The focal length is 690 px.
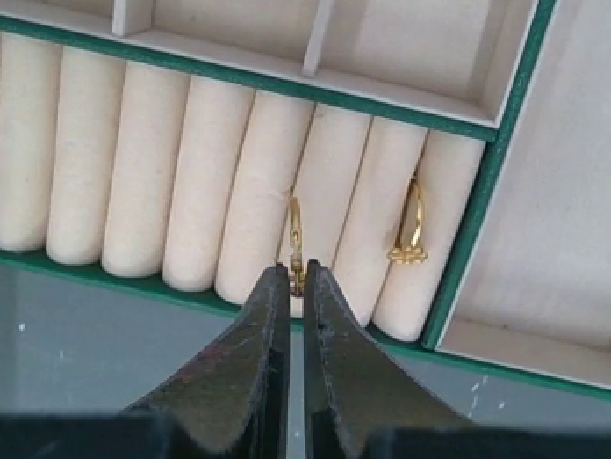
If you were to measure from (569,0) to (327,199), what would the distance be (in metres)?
0.081

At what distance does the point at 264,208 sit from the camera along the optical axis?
185mm

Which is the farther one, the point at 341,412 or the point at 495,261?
the point at 495,261

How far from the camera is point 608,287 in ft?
0.667

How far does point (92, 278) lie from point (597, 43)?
0.151 metres

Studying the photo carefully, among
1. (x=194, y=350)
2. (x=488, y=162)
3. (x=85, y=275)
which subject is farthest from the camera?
(x=194, y=350)

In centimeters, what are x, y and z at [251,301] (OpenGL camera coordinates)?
(-0.9, -1.2, -12.0)

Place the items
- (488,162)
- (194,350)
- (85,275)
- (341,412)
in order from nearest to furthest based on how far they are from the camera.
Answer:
(341,412), (488,162), (85,275), (194,350)

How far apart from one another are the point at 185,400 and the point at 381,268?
116 millimetres

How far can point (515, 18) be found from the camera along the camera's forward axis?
0.164 metres

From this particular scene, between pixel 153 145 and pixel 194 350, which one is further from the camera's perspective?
pixel 194 350

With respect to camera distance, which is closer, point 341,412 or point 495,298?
point 341,412

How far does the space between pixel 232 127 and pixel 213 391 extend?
0.346ft

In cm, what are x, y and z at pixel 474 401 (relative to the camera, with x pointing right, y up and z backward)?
(5.6, -5.6, -22.9)

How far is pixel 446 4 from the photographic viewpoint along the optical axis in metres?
0.173

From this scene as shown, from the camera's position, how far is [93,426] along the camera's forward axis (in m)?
0.034

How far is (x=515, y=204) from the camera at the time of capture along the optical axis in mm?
195

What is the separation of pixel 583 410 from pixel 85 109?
7.11 inches

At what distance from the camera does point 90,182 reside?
187 millimetres

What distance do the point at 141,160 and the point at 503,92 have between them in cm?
9.5

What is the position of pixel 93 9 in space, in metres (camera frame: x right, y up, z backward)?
(-0.056, 0.058, -0.180)

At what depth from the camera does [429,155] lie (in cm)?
17.7

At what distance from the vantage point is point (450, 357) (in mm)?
198
